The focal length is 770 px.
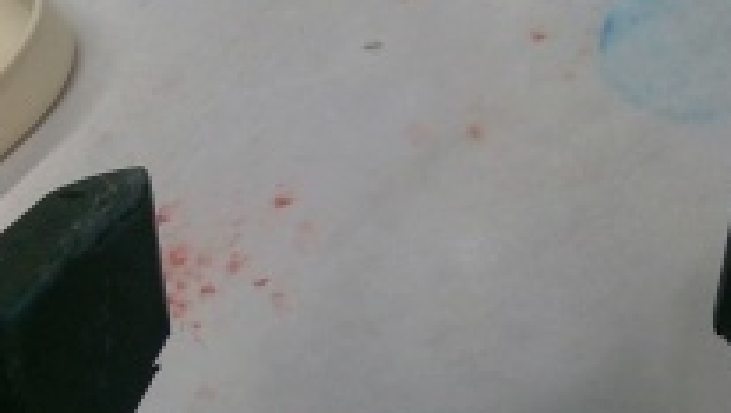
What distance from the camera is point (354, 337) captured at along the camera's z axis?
14.8 centimetres

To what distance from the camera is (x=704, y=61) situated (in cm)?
15.6

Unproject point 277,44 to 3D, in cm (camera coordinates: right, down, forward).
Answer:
(-2.3, -4.3, 21.1)

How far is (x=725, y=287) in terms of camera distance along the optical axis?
9.9cm

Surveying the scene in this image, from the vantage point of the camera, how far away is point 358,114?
184mm

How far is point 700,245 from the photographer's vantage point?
0.13m

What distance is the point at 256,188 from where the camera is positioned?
182mm

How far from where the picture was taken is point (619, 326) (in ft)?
0.43

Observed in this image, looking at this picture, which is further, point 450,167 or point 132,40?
point 132,40

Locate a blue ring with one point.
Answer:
[715, 33]

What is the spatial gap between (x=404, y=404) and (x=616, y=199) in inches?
2.20

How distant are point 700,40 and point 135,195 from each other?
121 mm

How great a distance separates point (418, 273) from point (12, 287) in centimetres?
8.9

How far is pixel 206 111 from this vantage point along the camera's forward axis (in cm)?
20.5

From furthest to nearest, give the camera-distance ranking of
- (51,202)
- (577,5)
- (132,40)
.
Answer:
(132,40)
(577,5)
(51,202)

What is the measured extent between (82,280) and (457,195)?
0.09m

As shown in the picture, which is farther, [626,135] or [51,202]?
[626,135]

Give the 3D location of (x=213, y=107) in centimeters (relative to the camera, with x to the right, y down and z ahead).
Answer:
(-3.9, -2.5, 20.5)
